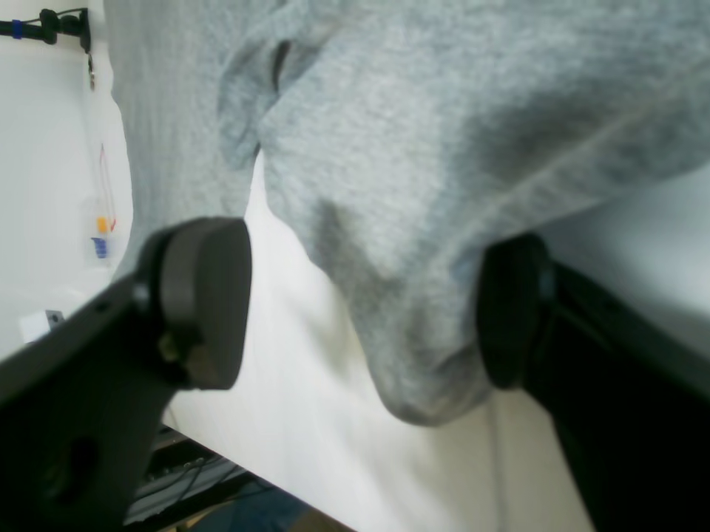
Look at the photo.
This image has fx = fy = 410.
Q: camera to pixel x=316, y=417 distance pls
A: Somewhere near 204 mm.
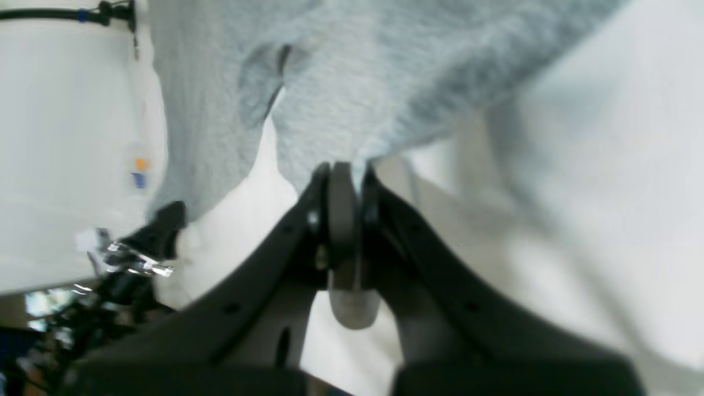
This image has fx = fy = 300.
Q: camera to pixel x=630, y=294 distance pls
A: Somewhere near 78 mm.
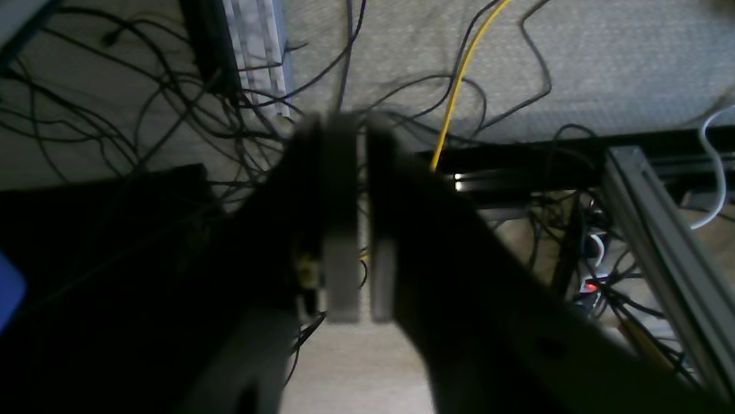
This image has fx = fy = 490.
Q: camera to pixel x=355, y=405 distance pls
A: Somewhere near 1128 mm.
